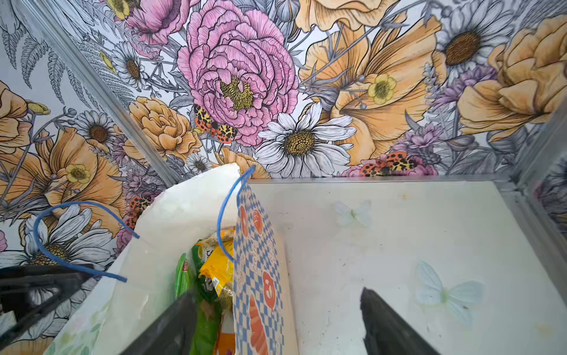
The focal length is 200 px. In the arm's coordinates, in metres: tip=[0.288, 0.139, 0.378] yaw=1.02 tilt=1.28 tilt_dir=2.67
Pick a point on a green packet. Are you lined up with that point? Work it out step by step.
Green packet: pixel (203, 334)
Spot straight below the gripper: below the image
Error right in the image ~ -0.211 m
Error up in the image ~ 0.056 m
Image right, in the arm's axes = (cos(yaw), sin(yaw)) = (cos(1.02), sin(1.02)) = (0.523, 0.852)
Image up, in the arm's axes = (-sin(yaw), cos(yaw)) = (-0.852, 0.523)
Move = error right * image right + error up * image up = -0.211 * (0.523, 0.852) + 0.056 * (-0.852, 0.523) = (-0.158, -0.150) m
Target = tip + move = (0.288, 0.139) + (-0.158, -0.150) = (0.130, -0.011) m
Length of the move = sqrt((-0.158)**2 + (-0.150)**2) = 0.218 m
Lined up (within 0.02 m)? 0.218 >= 0.02, so no
